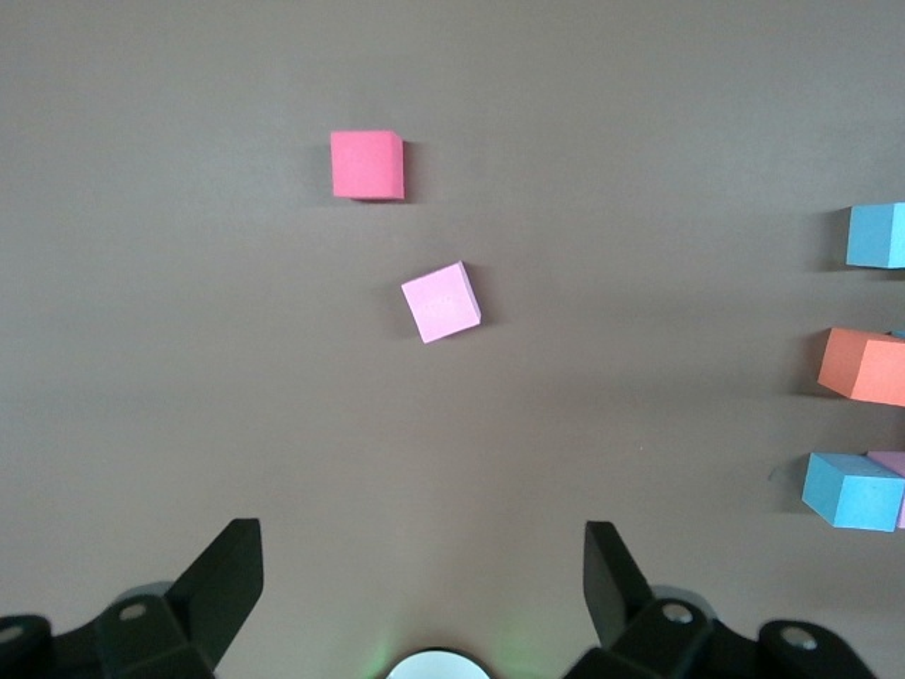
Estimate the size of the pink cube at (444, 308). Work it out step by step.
Physical size ≈ 6.3 cm
Opposite edges: (431, 273), (453, 333)
Size in pixels = √((453 - 431)² + (333 - 273)²) = 64 px
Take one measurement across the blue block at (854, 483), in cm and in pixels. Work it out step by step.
Physical size ≈ 7.7 cm
Opposite edges: (850, 526), (857, 456)
Size in pixels = √((857 - 850)² + (526 - 456)²) = 70 px
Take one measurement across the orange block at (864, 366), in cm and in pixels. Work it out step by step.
Physical size ≈ 6.5 cm
Opposite edges: (860, 399), (869, 333)
Size in pixels = √((869 - 860)² + (399 - 333)²) = 67 px
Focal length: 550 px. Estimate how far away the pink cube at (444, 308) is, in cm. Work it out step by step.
Depth = focal length × physical size / size in pixels = 550 × 6.3 / 64 = 54.1 cm
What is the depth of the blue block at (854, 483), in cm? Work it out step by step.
Depth = focal length × physical size / size in pixels = 550 × 7.7 / 70 = 60.5 cm
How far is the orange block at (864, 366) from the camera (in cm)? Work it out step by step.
Depth = focal length × physical size / size in pixels = 550 × 6.5 / 67 = 53.4 cm
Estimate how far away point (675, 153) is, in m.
0.554
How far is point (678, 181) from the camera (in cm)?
55.9
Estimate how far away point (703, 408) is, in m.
0.608
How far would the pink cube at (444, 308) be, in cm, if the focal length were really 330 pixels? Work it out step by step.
Depth = focal length × physical size / size in pixels = 330 × 6.3 / 64 = 32.5 cm
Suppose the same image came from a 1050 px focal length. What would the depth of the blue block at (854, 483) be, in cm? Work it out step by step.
Depth = focal length × physical size / size in pixels = 1050 × 7.7 / 70 = 115.5 cm
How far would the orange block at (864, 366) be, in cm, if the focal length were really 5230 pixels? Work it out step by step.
Depth = focal length × physical size / size in pixels = 5230 × 6.5 / 67 = 507.4 cm
